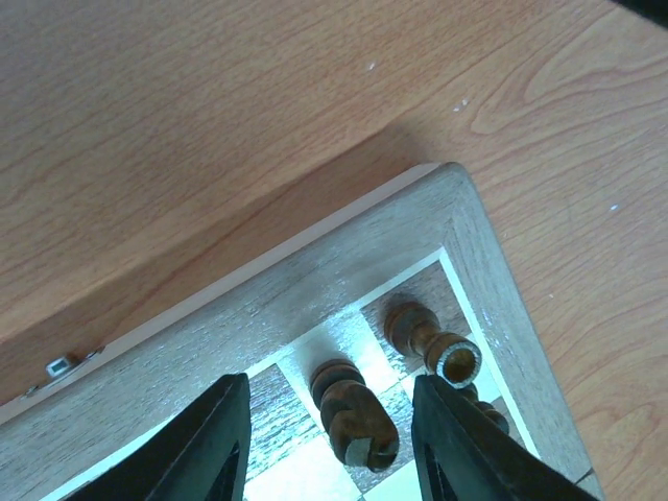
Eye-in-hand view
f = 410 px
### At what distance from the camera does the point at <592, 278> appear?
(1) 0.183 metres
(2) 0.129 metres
1

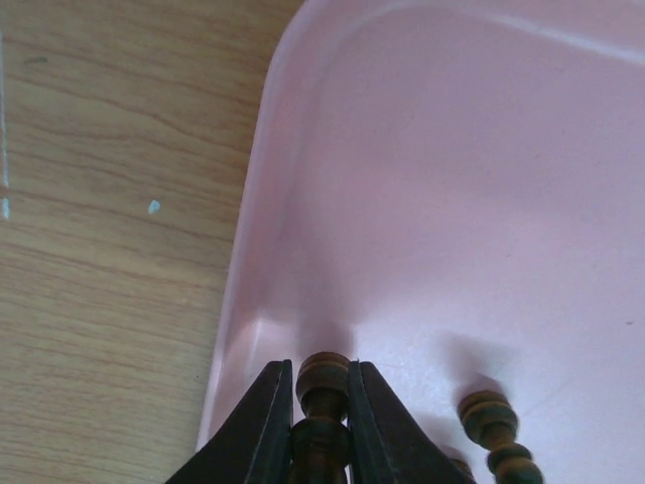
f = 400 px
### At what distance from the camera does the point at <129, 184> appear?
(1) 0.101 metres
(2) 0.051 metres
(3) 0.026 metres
1

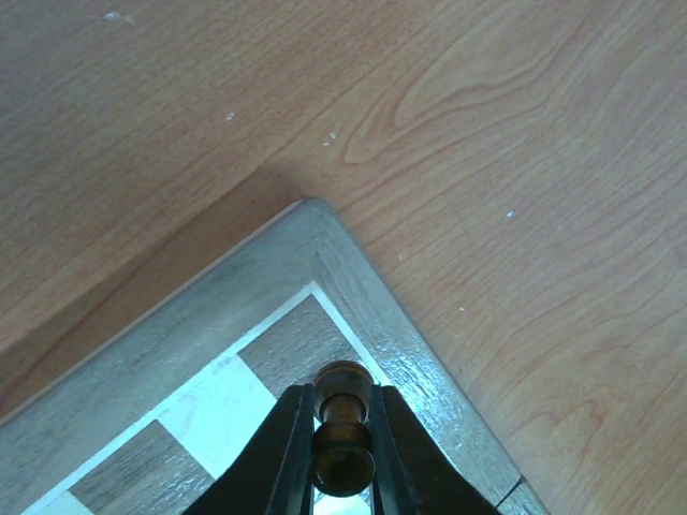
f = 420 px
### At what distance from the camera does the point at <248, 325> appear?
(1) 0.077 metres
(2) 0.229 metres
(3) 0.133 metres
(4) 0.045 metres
3

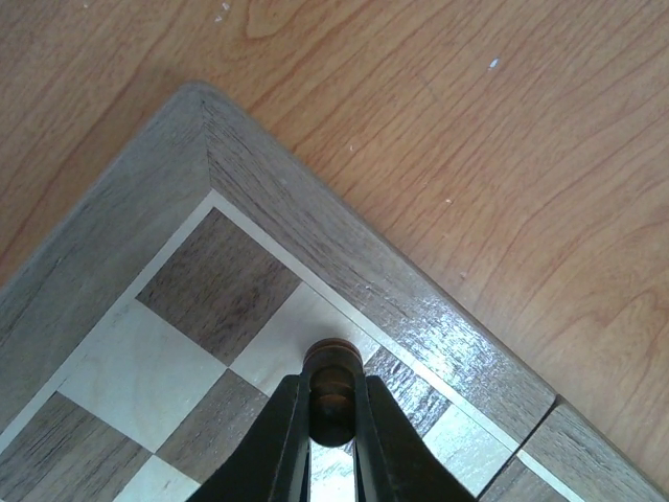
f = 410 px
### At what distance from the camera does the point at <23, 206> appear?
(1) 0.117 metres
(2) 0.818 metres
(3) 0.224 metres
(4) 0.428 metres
1

